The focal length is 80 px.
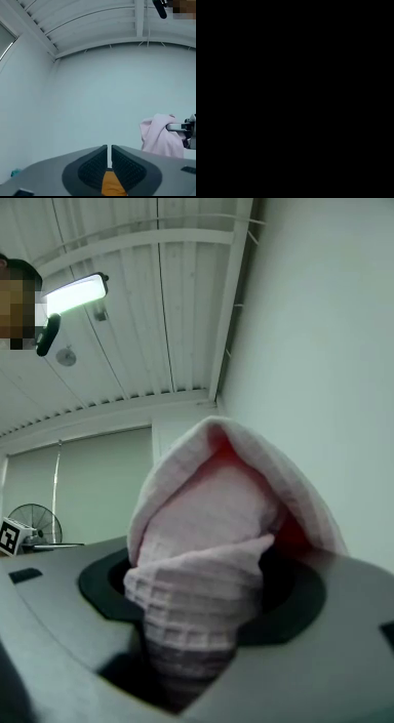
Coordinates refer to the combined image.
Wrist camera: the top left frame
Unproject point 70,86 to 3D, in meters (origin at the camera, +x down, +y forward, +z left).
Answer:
(-0.210, 1.405, 0.499)

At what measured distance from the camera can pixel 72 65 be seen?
1.61 m

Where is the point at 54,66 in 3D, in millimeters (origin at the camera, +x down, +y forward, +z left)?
(-746, 1733, 1029)

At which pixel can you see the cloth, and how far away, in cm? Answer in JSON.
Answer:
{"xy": [161, 136], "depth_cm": 19.7}

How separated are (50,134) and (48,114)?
1.175 feet

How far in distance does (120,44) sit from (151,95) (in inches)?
49.31

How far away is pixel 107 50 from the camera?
149.3 cm

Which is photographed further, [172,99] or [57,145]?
[57,145]

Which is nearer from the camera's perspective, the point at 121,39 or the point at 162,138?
the point at 162,138

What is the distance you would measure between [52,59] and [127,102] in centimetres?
193.2

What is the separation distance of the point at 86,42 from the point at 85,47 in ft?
0.66

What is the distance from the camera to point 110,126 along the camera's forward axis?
3.119ft

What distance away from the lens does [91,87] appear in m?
1.26

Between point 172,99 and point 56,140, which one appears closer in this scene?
point 172,99

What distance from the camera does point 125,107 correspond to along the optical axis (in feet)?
3.23

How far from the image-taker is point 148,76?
3.436 ft

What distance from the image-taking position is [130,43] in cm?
141.5

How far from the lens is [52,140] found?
3.660 ft
